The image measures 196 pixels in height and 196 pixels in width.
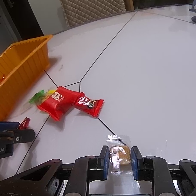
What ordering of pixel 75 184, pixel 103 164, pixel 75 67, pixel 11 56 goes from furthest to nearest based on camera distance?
pixel 11 56, pixel 75 67, pixel 103 164, pixel 75 184

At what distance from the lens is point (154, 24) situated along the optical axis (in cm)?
39.4

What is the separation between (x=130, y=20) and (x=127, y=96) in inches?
13.12

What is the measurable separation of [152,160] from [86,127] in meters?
0.143

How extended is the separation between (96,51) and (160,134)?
0.832ft

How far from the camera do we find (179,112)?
0.192 m

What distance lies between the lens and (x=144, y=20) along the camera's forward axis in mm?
428

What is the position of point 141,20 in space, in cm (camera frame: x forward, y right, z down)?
(43.3, 12.2, -23.6)

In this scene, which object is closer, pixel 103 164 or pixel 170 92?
pixel 103 164

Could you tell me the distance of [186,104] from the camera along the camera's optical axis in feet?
0.640

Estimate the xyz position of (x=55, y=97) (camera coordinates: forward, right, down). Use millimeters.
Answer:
(239, -65, -1)

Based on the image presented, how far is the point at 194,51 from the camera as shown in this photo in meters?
0.268

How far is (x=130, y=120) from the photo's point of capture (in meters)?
0.208

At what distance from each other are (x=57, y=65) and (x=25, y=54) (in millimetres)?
143

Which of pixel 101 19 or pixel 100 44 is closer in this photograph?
pixel 100 44

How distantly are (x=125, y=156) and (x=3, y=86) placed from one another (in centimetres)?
26.6

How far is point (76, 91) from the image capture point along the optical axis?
0.268 m

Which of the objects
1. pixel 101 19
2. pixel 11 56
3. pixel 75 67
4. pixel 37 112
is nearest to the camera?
pixel 37 112

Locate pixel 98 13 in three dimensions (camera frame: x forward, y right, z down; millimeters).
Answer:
(1022, -11, -598)

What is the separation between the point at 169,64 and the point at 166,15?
275 mm

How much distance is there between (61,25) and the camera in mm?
1330

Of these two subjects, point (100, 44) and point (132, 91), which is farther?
point (100, 44)

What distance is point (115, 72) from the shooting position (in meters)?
0.288
